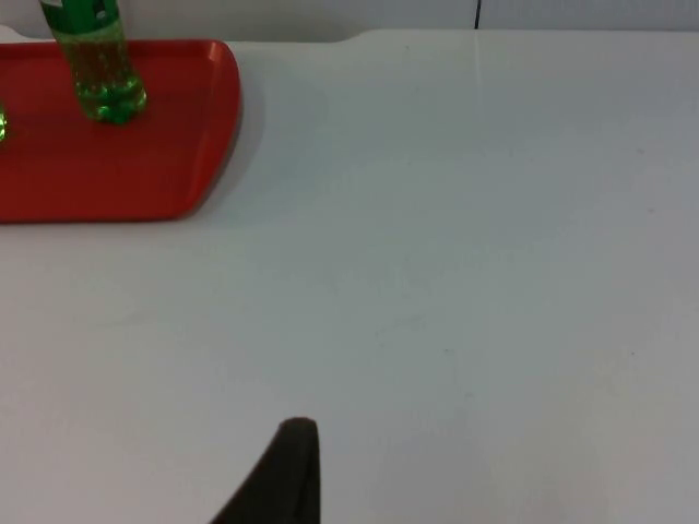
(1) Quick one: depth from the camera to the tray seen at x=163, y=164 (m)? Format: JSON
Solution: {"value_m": 0.590}
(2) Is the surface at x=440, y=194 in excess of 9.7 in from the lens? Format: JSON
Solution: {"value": true}
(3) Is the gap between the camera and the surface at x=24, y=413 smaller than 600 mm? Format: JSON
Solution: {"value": true}
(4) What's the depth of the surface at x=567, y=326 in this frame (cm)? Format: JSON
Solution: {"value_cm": 47.3}
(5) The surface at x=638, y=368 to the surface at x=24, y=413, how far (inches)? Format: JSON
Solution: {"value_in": 16.1}
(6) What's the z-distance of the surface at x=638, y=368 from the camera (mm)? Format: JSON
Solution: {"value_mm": 451}
